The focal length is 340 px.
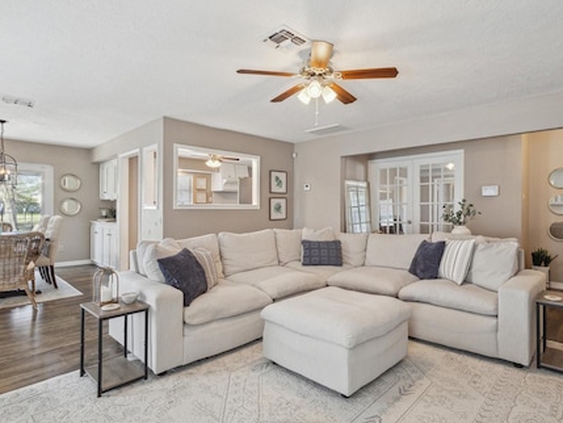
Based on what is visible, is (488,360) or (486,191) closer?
(488,360)

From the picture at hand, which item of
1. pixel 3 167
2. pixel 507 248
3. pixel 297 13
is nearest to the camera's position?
pixel 297 13

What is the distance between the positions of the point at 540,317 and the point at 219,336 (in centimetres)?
267

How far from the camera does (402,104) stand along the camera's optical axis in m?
3.89

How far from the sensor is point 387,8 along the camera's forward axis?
203cm

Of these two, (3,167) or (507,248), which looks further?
(3,167)

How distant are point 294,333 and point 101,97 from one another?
339 centimetres

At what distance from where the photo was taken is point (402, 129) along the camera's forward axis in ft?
15.3

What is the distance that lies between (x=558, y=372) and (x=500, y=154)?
123 inches

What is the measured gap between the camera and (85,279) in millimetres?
6067

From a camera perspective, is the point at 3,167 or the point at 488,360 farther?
the point at 3,167

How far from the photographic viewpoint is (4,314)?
4144 millimetres

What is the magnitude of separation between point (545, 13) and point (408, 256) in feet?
8.60

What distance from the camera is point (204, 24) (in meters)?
2.33

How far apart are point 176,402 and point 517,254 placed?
3.14 meters

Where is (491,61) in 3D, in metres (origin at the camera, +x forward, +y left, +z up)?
(2.67, -1.74, 1.24)

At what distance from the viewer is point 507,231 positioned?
4.49m

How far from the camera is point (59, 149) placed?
7280 mm

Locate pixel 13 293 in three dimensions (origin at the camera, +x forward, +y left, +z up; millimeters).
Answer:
(5034, 3689, -1148)

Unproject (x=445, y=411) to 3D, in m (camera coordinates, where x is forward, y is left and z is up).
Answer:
(2.00, -1.02, -1.24)

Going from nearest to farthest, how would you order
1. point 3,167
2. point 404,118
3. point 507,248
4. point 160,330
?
point 160,330
point 507,248
point 404,118
point 3,167

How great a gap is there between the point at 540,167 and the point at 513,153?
3.30 feet

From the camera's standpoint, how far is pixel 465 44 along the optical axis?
2421 millimetres
